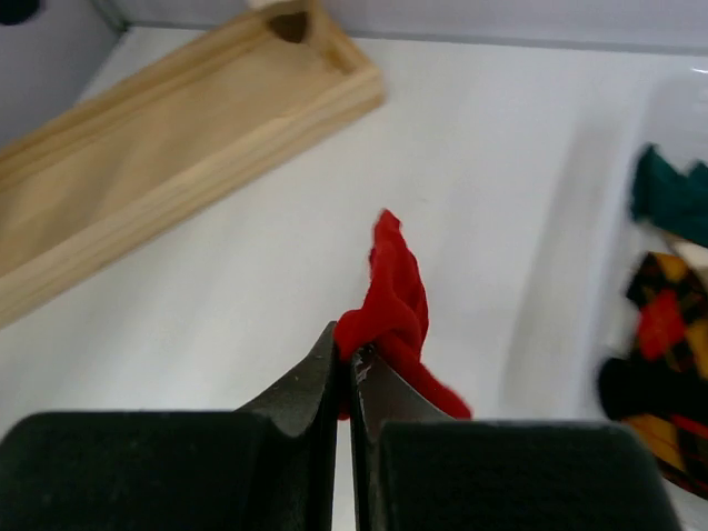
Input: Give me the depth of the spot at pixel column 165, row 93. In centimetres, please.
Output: 61.8 cm
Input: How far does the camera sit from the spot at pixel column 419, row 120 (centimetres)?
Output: 51.3 cm
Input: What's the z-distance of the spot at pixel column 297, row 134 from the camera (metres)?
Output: 0.506 m
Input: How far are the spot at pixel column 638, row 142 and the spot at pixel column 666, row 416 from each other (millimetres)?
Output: 205 mm
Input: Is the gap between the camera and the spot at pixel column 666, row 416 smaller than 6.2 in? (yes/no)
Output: no
